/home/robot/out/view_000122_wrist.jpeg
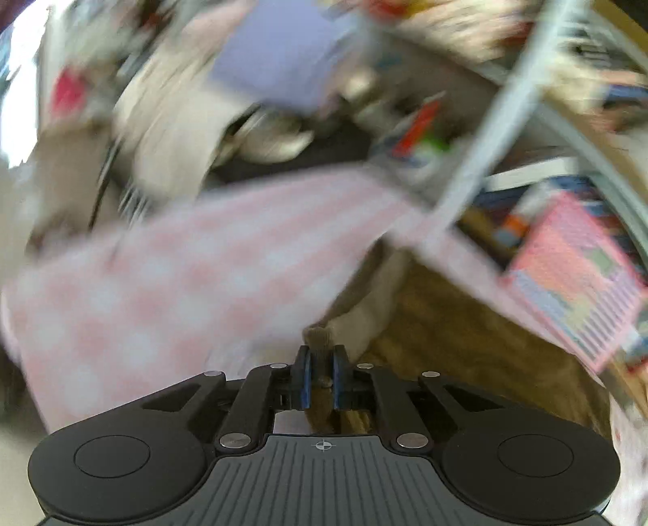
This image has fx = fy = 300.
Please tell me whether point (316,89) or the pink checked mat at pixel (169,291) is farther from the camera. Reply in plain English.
That would be point (316,89).
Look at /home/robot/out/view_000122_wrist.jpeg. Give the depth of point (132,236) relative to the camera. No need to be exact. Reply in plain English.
The camera is 211 mm from point (132,236).
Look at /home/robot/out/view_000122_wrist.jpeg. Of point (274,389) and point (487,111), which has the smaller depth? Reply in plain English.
Point (274,389), I think.
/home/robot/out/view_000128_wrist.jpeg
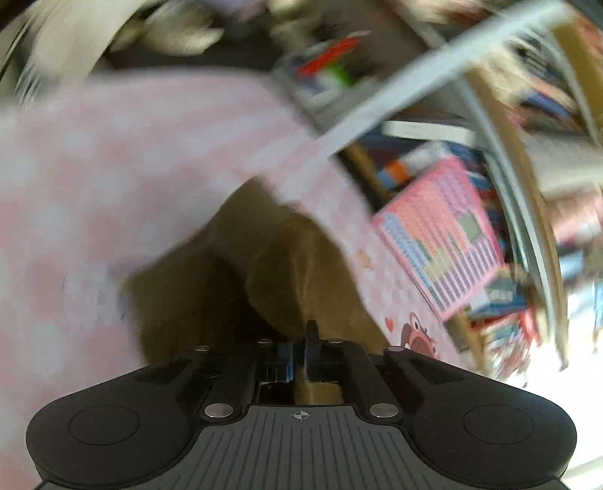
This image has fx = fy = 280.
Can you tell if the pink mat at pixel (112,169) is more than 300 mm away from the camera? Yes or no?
No.
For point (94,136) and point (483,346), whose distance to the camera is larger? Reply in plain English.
Point (483,346) is the farther one.
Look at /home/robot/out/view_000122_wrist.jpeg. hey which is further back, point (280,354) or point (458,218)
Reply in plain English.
Point (458,218) is the more distant one.
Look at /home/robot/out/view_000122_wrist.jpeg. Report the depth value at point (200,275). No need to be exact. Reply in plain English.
About 217 mm.
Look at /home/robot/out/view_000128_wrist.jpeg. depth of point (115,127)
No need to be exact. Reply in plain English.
It's 178 mm away.
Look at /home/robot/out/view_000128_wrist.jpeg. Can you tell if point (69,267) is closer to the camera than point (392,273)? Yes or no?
Yes.
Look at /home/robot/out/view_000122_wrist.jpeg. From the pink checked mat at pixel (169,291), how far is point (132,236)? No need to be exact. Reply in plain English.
About 67 mm apart.
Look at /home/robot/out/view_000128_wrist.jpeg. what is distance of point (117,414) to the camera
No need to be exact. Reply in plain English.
Roughly 49 mm.
